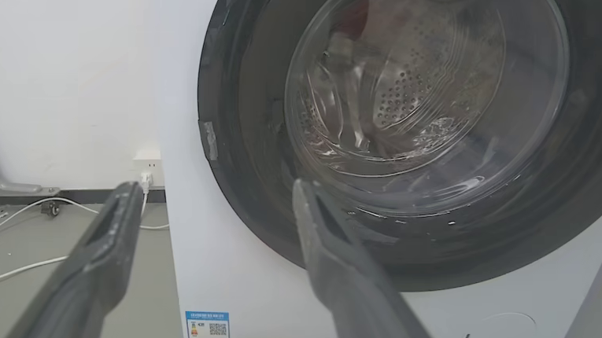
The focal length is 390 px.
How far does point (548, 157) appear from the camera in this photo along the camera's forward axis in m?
0.49

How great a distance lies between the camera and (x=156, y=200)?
1.16 meters

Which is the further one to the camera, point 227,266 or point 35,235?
point 35,235

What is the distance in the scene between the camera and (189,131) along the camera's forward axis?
0.45 meters

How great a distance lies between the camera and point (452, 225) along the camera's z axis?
52.0 centimetres

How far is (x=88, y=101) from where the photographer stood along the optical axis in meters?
1.02

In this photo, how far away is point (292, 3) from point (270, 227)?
259 mm

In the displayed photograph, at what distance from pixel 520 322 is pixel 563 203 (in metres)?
0.26

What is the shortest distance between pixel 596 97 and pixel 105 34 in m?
0.99

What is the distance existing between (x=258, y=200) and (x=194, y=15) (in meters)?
0.22

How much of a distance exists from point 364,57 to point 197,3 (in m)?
0.20

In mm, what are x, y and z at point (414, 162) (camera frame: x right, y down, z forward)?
(145, -9, 539)

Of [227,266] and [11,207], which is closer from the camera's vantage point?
[227,266]

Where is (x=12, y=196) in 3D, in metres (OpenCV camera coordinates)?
(-0.933, 0.093, 1.107)

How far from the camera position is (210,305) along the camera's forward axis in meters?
0.58

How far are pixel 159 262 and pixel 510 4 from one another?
85.9 cm

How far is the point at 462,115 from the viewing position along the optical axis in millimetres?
521

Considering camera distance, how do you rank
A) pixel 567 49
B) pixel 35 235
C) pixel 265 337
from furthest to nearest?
pixel 35 235
pixel 265 337
pixel 567 49

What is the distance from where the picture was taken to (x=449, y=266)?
0.53 meters

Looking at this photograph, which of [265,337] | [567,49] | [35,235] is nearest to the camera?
[567,49]

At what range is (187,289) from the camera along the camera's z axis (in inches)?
22.16

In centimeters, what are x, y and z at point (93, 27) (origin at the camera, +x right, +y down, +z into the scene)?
(-53.7, -37.4, 92.3)

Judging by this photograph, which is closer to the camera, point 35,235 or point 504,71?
point 504,71
